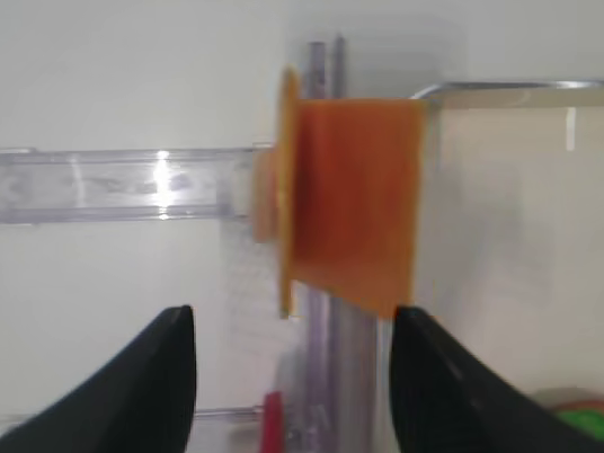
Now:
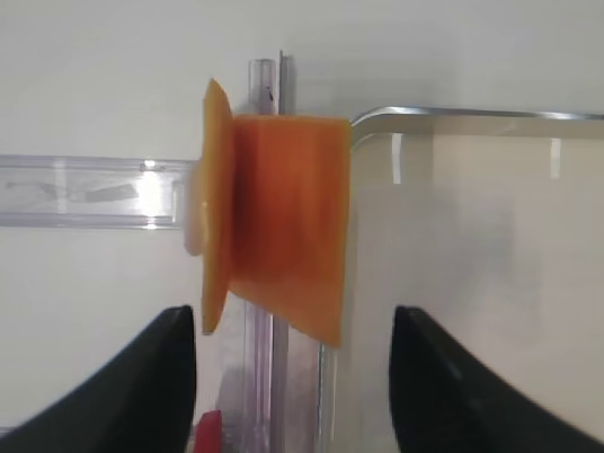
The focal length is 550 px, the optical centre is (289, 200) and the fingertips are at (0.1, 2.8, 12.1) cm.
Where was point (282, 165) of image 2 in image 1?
[348, 148]
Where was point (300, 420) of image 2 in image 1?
[357, 399]
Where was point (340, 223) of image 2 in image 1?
[412, 203]
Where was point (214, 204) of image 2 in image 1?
[292, 191]
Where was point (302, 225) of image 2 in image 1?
[369, 206]
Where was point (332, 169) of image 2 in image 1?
[405, 150]
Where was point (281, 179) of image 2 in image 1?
[348, 162]
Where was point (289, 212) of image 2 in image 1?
[355, 194]
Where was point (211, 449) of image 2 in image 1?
[273, 428]
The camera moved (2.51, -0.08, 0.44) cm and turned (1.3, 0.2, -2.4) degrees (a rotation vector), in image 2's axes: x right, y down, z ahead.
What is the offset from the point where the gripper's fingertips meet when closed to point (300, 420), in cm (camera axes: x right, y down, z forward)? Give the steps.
Match in image 1: (357, 399)
Lens distortion: small
Without the rotation = (357, 399) rotated by (-1.3, -0.2, 2.4) degrees = (347, 416)
Shift in x = 347 - 300 = 47 px
Pixels from centre = 347 - 289 = 58 px
Depth = (focal length * move right - pixels from centre * move ahead) / shift = (550 * 2.51 - 58 * 0.44) / 47 = (1380.5 - 25.52) / 47 = 1354.98 / 47 = 28.8 cm
Right of the camera = (x - centre x) * depth / focal length = (300 - 289) * 28.8 / 550 = 0.6 cm
Down from the camera = (y - centre y) * depth / focal length = (420 - 200) * 28.8 / 550 = 11.5 cm
Offset = (right, down, depth) - fingertips = (0.6, 11.5, 28.8) - (0.1, 2.8, 12.1) = (0.5, 8.7, 16.7) cm
Would closing now pinch that exact spot? no
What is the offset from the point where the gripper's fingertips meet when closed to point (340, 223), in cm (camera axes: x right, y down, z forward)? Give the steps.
Match in image 1: (412, 203)
Lens distortion: small
Without the rotation = (412, 203) rotated by (-1.3, -0.2, 2.4) degrees = (410, 221)
Shift in x = 410 - 340 = 70 px
Pixels from centre = 410 - 289 = 121 px
Depth = (focal length * move right - pixels from centre * move ahead) / shift = (550 * 2.51 - 121 * 0.44) / 70 = (1380.5 - 53.24) / 70 = 1327.26 / 70 = 19.0 cm
Right of the camera = (x - centre x) * depth / focal length = (340 - 289) * 19.0 / 550 = 1.8 cm
Down from the camera = (y - centre y) * depth / focal length = (223 - 200) * 19.0 / 550 = 0.8 cm
Offset = (right, down, depth) - fingertips = (1.8, 0.8, 19.0) - (0.1, 2.8, 12.1) = (1.7, -2.0, 6.9) cm
Would closing now pinch that exact spot? no
